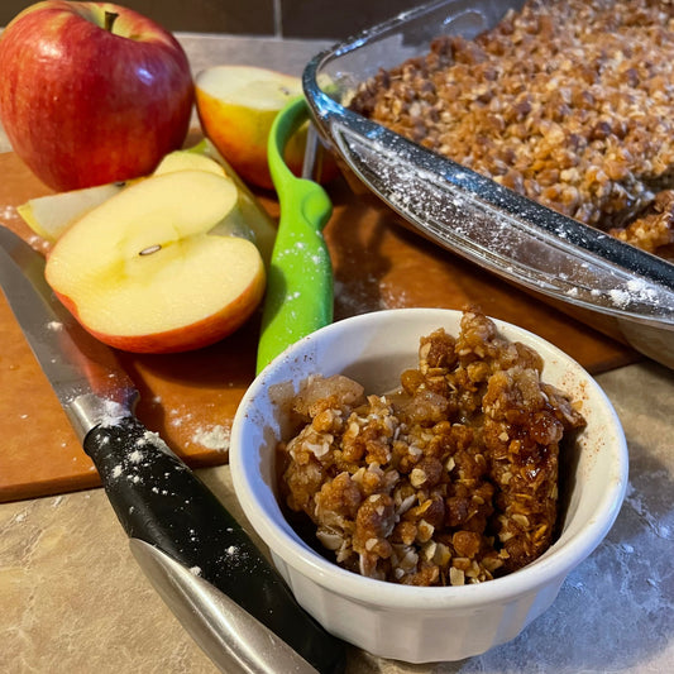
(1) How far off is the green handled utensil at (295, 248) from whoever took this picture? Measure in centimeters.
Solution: 36.6cm
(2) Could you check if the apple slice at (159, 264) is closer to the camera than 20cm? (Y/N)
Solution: N
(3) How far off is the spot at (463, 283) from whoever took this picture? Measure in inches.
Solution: 15.4in
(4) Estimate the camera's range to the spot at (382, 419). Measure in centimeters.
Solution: 26.9cm
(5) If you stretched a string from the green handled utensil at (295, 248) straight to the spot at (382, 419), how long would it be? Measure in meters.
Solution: 0.112m
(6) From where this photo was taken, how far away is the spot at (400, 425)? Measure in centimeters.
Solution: 27.2cm
